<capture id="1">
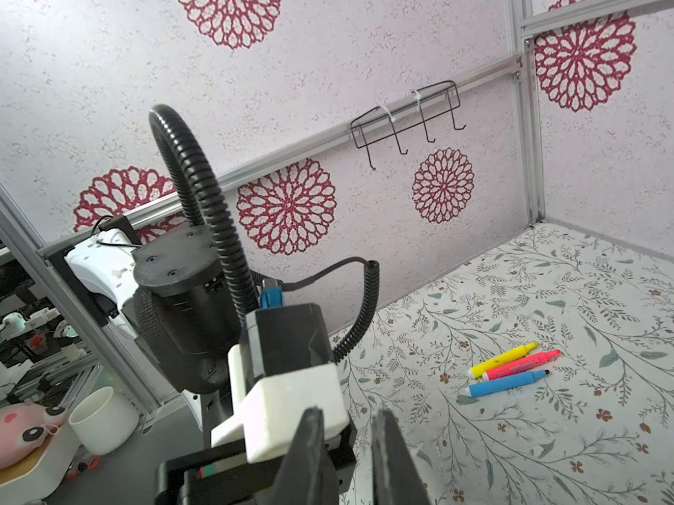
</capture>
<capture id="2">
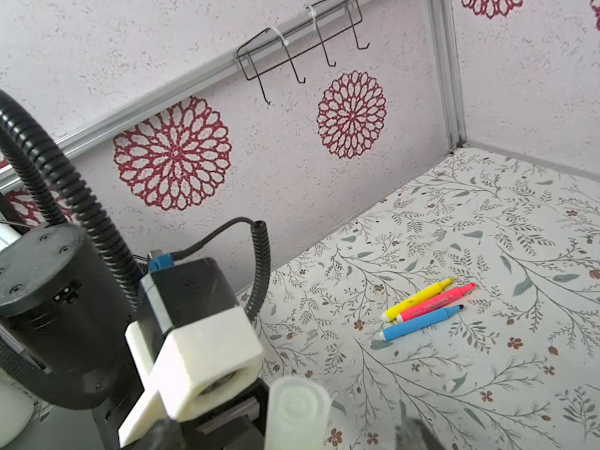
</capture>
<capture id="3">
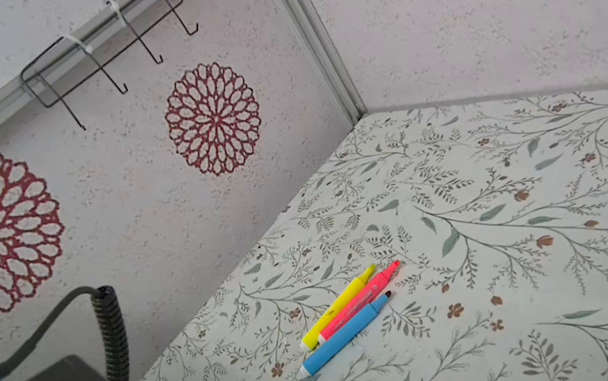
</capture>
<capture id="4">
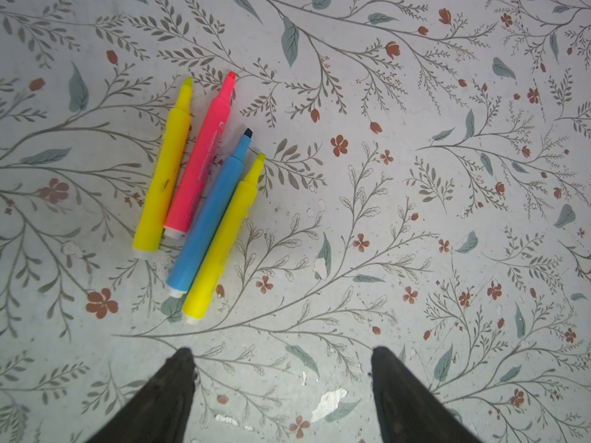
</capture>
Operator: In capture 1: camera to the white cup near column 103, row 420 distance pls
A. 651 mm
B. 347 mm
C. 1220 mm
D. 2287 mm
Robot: A
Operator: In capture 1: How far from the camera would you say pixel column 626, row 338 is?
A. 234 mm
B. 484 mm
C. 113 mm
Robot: B
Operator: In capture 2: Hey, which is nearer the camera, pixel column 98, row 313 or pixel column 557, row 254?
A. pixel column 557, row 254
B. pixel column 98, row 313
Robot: B
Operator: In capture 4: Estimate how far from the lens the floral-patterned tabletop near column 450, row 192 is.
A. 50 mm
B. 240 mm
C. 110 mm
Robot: B
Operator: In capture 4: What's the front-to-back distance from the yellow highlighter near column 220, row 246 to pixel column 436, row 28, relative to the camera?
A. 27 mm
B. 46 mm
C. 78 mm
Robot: C
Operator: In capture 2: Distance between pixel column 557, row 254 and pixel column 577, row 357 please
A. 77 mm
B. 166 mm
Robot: B
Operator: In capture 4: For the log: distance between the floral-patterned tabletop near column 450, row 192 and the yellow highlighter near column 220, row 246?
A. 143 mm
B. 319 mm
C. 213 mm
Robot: C
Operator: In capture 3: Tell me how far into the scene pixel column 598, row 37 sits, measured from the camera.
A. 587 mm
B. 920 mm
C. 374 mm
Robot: A
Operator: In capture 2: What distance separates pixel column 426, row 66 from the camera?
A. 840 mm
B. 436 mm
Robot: A
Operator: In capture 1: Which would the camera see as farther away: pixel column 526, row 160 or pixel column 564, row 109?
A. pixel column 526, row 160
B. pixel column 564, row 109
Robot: A
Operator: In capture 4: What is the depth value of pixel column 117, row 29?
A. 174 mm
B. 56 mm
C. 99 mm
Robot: A
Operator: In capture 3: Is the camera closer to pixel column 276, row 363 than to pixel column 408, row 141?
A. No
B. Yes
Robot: B
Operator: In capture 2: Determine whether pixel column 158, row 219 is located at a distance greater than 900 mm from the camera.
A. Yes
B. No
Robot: B
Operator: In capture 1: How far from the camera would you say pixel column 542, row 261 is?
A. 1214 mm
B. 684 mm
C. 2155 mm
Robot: B
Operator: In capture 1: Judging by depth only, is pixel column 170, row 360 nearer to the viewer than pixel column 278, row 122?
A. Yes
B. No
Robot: A
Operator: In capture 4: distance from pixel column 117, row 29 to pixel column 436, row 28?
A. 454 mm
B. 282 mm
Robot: B
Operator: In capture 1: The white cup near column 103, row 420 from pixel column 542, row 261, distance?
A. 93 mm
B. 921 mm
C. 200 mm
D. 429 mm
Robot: B
